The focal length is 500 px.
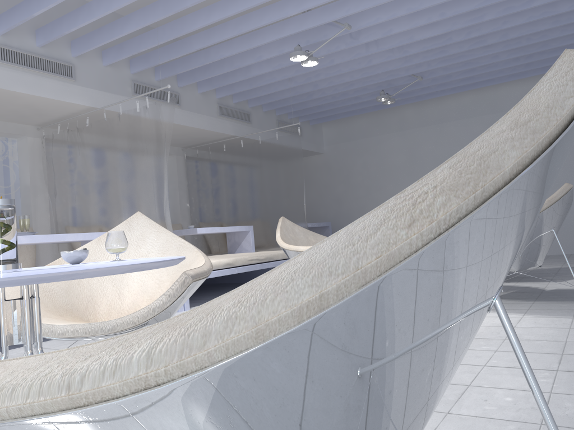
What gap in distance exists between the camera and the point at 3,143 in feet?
17.5

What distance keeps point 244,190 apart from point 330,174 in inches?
102

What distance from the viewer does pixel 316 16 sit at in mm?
4505

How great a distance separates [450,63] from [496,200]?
6.04 meters

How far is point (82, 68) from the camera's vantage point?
4.84 m

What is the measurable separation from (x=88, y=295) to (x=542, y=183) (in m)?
2.18

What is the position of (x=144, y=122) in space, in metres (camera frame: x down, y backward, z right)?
(-0.84, -4.55, -1.30)

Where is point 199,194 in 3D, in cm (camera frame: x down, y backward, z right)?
(-29, -713, -126)

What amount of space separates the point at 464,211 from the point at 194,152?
24.1ft

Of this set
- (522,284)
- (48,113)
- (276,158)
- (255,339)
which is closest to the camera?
(255,339)

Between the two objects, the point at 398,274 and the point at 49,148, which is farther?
the point at 49,148

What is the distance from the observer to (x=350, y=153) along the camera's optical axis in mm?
8670

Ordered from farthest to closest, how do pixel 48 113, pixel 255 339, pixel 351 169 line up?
pixel 351 169 → pixel 48 113 → pixel 255 339

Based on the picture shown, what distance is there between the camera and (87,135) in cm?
496

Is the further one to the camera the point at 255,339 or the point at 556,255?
the point at 556,255

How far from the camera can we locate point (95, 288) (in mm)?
2328

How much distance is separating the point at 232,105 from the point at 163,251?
4715 mm

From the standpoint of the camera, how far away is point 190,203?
23.8 ft

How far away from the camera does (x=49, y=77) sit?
454 cm

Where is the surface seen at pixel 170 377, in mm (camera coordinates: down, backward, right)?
(115, -350, -82)

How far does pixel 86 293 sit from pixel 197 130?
4.25m

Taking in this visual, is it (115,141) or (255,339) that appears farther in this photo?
(115,141)

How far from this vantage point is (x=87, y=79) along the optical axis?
488 cm
